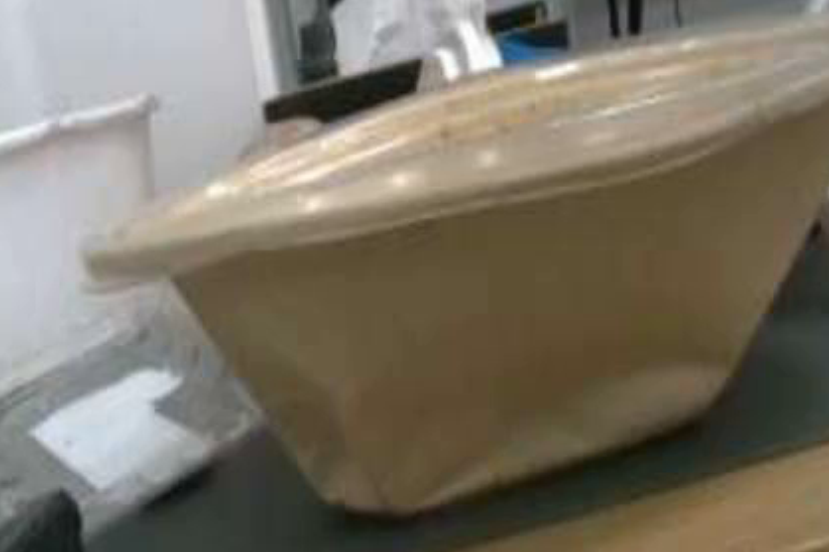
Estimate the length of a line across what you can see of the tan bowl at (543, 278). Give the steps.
Real size ≈ 11.5 cm
Opposite edges: (476, 76), (601, 453)
Size in the image = √((601 - 476)² + (453 - 76)²) = 397 px
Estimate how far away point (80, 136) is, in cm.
44.5
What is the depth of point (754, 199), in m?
0.202
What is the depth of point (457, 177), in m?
0.174
